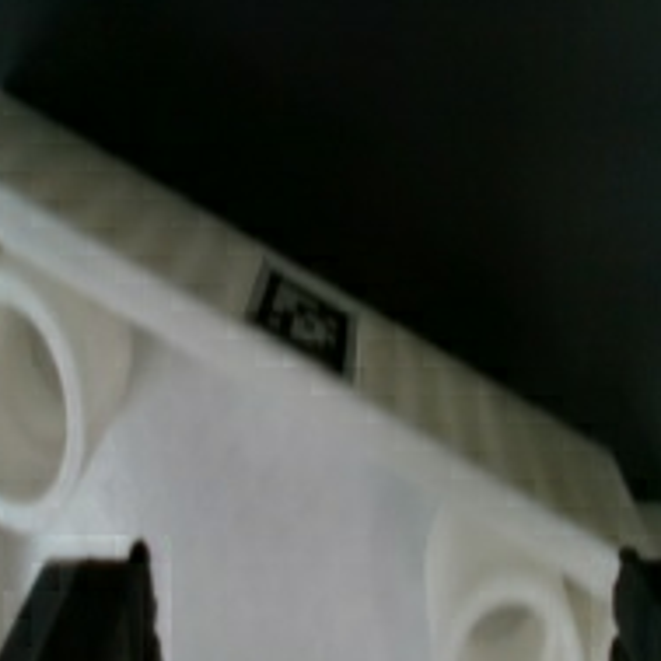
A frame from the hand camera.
distance from camera to the point at (351,295)? 15 cm
distance from camera to the point at (417,162)? 14 cm
distance from camera to the point at (484,152)? 14 cm
